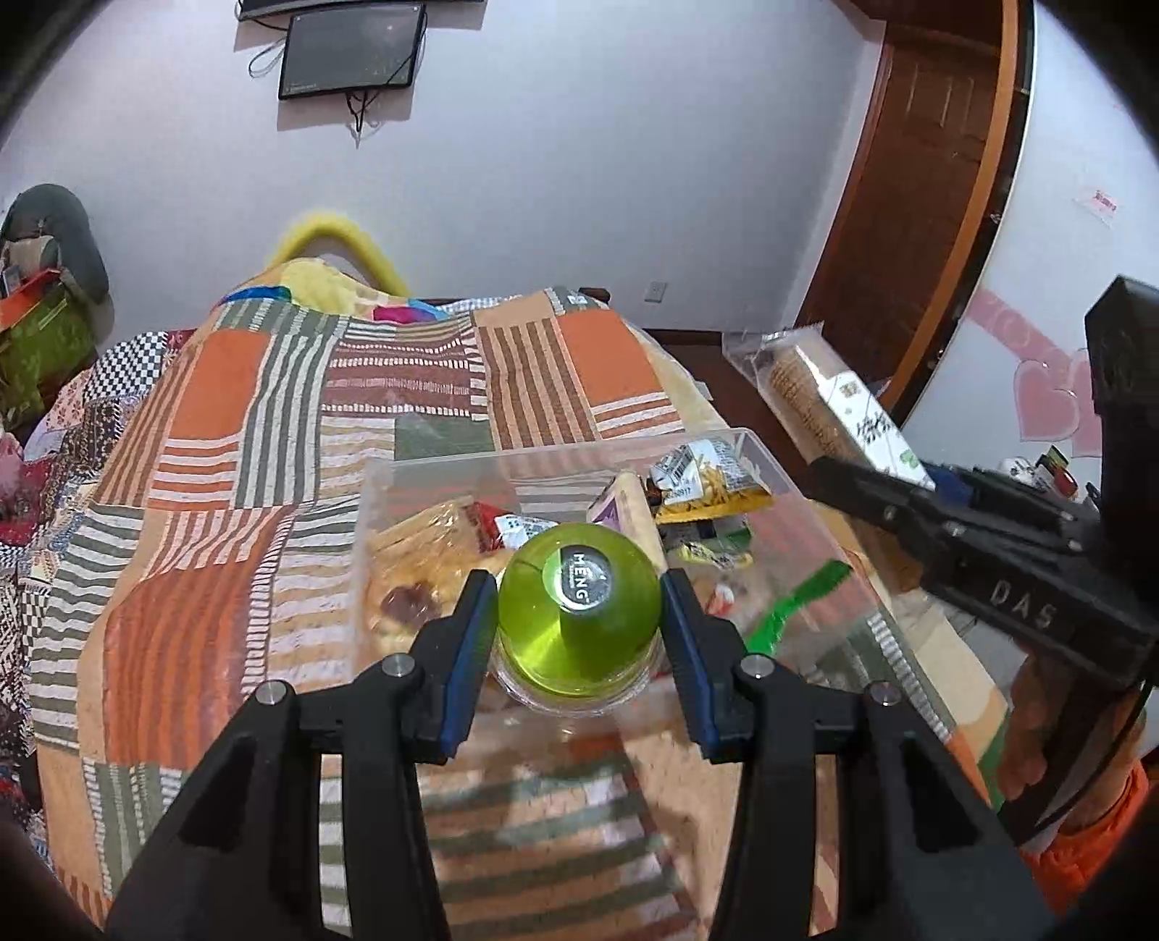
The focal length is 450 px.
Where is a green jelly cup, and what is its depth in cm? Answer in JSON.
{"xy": [579, 622], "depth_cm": 9.8}
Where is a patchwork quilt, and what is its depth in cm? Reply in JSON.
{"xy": [216, 449], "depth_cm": 38.4}
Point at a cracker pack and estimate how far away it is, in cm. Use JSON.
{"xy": [832, 404], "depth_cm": 14.3}
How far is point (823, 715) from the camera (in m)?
0.064
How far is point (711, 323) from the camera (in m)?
2.006
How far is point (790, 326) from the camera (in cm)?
210.1
